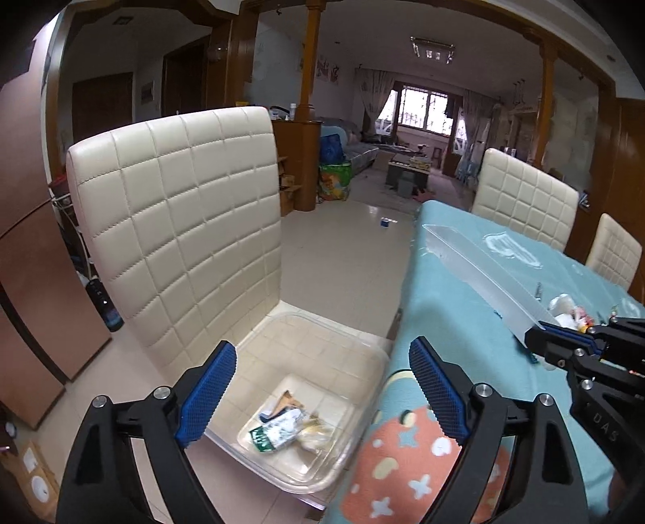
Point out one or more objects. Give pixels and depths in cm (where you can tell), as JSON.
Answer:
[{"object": "clear plastic bin", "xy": [343, 407]}, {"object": "cream quilted chair", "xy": [177, 218], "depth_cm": 31.8}]

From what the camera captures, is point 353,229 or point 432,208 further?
point 353,229

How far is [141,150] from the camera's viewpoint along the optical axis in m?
0.232

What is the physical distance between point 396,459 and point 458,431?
0.113m

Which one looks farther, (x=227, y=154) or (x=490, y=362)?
(x=227, y=154)

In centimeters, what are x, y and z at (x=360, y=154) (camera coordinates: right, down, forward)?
(56.5, -179.6, 338.2)

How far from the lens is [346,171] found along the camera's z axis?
2.508 metres

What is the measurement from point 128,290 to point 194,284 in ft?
0.432

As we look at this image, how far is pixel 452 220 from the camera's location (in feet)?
1.633

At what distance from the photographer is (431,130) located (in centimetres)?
461.1

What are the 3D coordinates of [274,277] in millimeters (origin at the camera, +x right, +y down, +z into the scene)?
(-120, 8, 607)

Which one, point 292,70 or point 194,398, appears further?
point 292,70

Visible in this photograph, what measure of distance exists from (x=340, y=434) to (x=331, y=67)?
5.003 meters

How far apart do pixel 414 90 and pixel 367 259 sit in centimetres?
503.8

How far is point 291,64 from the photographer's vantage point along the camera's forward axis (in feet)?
5.845

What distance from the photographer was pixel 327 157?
246.7 centimetres

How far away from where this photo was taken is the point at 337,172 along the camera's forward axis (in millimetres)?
2448

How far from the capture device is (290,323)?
0.446m
